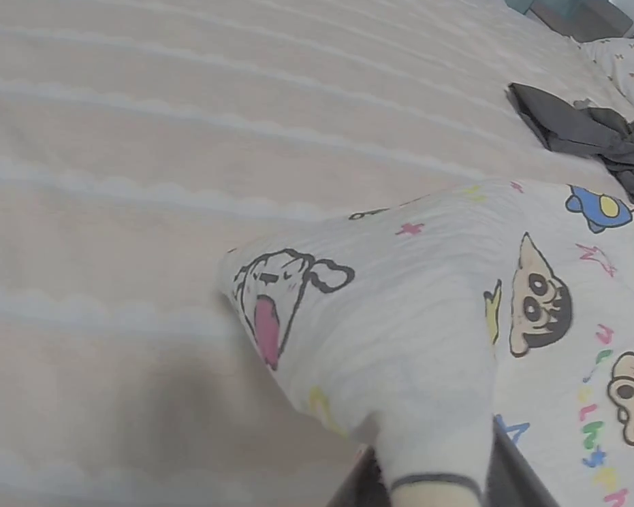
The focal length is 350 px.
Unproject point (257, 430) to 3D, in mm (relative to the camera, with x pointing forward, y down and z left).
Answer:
(148, 74, 29)

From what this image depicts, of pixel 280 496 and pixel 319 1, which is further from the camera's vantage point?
pixel 319 1

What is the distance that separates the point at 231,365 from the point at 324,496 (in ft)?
0.227

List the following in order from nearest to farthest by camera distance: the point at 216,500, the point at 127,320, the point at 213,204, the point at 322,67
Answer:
the point at 216,500 → the point at 127,320 → the point at 213,204 → the point at 322,67

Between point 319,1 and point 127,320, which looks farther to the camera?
point 319,1

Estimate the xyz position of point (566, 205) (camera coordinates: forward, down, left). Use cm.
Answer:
(14.3, -2.3, -12.1)

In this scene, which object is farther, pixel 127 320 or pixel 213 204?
pixel 213 204

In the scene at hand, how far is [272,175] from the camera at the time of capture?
25.0 cm

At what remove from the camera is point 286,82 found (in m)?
0.311

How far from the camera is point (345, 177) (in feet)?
0.874

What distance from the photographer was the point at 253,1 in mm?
380

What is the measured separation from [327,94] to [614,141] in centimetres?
44.0

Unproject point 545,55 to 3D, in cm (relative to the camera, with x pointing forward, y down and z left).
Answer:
(69.8, -52.6, -56.1)

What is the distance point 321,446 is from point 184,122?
0.746 ft

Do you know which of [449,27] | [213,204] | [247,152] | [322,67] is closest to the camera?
[213,204]

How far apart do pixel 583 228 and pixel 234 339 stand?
177 millimetres

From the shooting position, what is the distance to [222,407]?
0.151 meters

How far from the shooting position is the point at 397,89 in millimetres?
359

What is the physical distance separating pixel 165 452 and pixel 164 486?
0.046ft

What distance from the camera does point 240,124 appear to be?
0.878ft

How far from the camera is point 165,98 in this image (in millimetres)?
262

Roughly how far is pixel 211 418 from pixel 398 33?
50.8 centimetres

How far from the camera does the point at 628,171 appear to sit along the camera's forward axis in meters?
0.403
